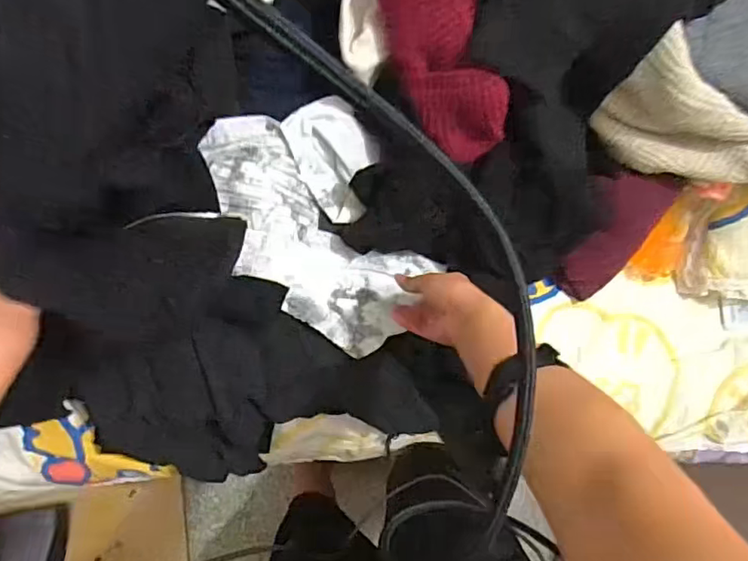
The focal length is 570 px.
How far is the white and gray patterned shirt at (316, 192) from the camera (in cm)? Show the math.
Endpoints: (246, 115), (370, 352)
Actual size ≈ 31.1 cm
Size in the image = √((370 - 246)² + (352 - 115)²) = 267 px
Distance = focal length · actual size / size in the image = 570 · 31.1 / 267 = 66.4 cm
